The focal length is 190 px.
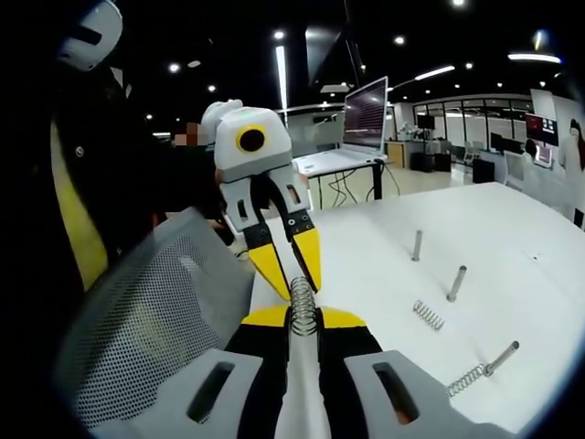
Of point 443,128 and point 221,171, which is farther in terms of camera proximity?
point 443,128

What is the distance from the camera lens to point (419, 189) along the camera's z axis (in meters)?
2.937

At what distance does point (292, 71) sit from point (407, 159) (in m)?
3.507

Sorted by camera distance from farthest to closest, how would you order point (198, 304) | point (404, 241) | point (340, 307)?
1. point (404, 241)
2. point (340, 307)
3. point (198, 304)

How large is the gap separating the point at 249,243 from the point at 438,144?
5773 millimetres

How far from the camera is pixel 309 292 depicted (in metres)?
0.134

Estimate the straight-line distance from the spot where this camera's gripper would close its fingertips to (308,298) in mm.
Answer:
10

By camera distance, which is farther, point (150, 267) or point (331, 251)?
point (331, 251)

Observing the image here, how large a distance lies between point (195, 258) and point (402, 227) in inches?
17.15

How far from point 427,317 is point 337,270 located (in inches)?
6.85

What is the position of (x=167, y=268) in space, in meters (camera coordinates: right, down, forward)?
(-0.169, 0.057, 0.200)

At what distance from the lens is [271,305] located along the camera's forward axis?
0.273 m

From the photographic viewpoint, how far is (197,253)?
256 mm

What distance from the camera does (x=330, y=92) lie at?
16.178ft

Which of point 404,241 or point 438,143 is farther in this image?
point 438,143

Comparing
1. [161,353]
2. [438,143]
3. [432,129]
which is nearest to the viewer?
[161,353]

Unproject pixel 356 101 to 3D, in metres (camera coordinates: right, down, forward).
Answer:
(0.208, -0.459, 0.599)

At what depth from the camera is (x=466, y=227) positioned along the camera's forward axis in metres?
0.354

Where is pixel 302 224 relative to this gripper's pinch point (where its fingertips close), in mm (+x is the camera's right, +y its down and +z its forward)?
(-3, -61, 36)

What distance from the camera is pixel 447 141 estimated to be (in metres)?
4.066

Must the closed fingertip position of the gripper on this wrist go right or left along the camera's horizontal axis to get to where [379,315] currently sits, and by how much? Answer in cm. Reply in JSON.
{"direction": "right", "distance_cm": 10.1}

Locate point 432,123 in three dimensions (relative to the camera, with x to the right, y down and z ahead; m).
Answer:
(3.320, -2.506, 3.540)

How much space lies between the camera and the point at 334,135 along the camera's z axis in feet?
17.959

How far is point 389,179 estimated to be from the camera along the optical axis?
3.681m

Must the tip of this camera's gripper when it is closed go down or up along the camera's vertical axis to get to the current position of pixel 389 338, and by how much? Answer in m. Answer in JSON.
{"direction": "down", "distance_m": 0.076}

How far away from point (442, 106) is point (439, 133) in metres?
0.919

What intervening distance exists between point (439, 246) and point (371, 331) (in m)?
0.246
